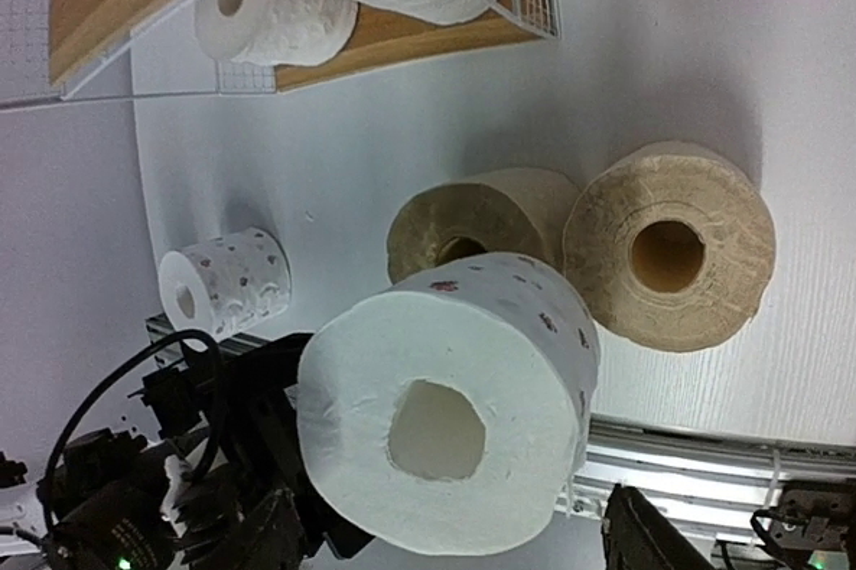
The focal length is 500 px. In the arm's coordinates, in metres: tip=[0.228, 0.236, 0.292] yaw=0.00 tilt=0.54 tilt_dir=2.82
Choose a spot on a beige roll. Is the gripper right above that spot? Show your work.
Beige roll: pixel (669, 235)
Where the gripper would land: (550, 387)
Gap right in the picture: about 0.020 m
Gap up in the picture: about 0.018 m
Picture right, in the arm's axes = (cos(yaw), sin(yaw)) = (cos(0.00), sin(0.00)) = (1.000, 0.000)
Picture up, in the arm's axes = (-sin(yaw), cos(yaw)) = (0.000, 1.000)
Move = gap right * picture right + gap up * picture up = 0.020 * (1.000, 0.000) + 0.018 * (0.000, 1.000) = (0.020, 0.018) m
Target = tip + move = (0.228, 0.236) + (0.020, 0.018) = (0.248, 0.254) m
Length of the move = sqrt(0.020^2 + 0.018^2) = 0.027 m
Lined up (within 0.02 m)? 0.027 >= 0.02, so no
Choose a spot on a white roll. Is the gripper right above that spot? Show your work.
White roll: pixel (225, 283)
Where the gripper would land: (550, 387)
Gap right in the picture: about -0.381 m
Gap up in the picture: about -0.071 m (measured parallel to the ground, though from here the point appears above the landing spot)
Picture right, in the arm's axes = (cos(yaw), sin(yaw)) = (cos(0.00), sin(0.00)) = (1.000, 0.000)
Picture up, in the arm's axes = (-sin(yaw), cos(yaw)) = (0.000, 1.000)
Move = gap right * picture right + gap up * picture up = -0.381 * (1.000, 0.000) + (-0.071) * (0.000, 1.000) = (-0.381, -0.071) m
Target = tip + move = (0.228, 0.236) + (-0.381, -0.071) = (-0.153, 0.165) m
Length of the move = sqrt((-0.381)^2 + (-0.071)^2) = 0.388 m
Lined up (within 0.02 m)? 0.388 >= 0.02, so no
